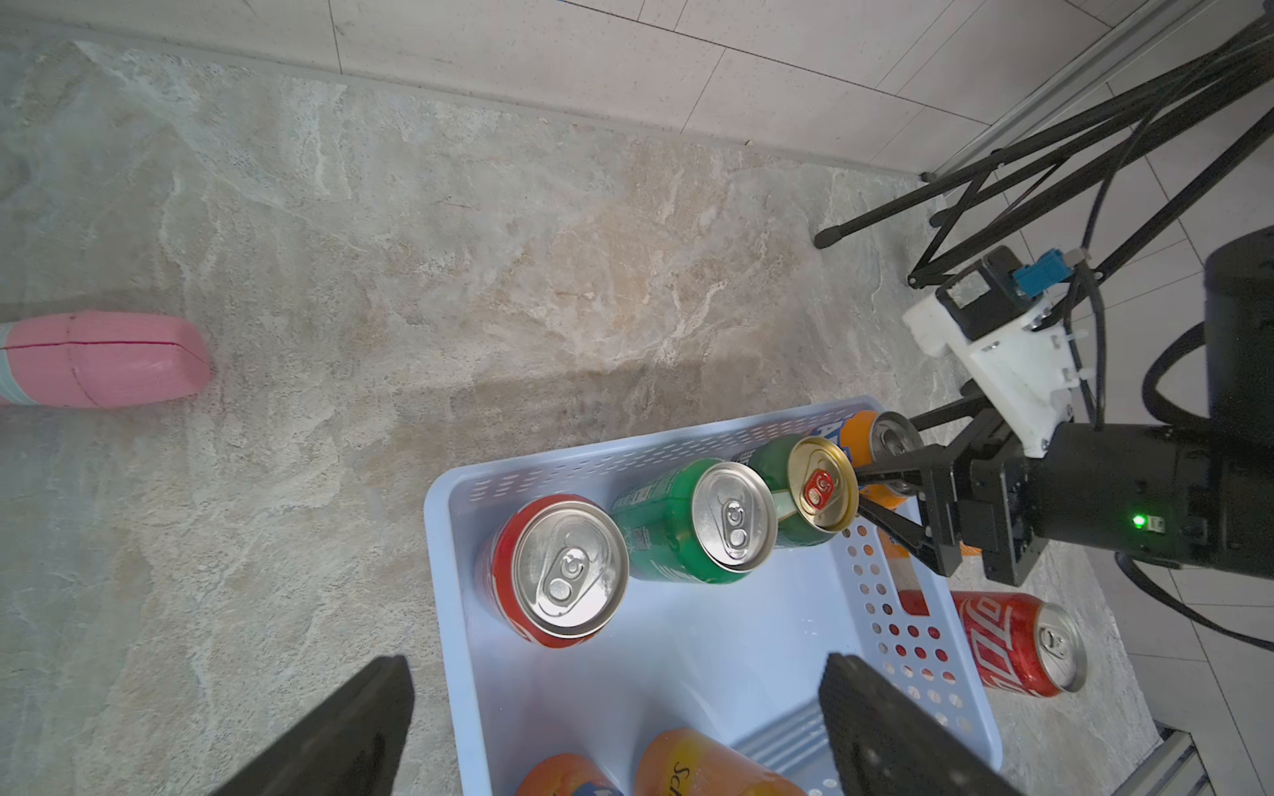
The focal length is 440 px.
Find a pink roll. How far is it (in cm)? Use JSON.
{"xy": [117, 355], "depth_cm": 20.8}
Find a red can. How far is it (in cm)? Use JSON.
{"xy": [1024, 634], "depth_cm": 29.6}
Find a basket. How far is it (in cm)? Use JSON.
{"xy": [710, 659], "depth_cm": 32.0}
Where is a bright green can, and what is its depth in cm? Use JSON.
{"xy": [697, 523], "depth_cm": 22.1}
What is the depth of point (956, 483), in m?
0.241
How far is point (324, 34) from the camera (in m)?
0.331
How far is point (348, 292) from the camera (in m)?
0.294
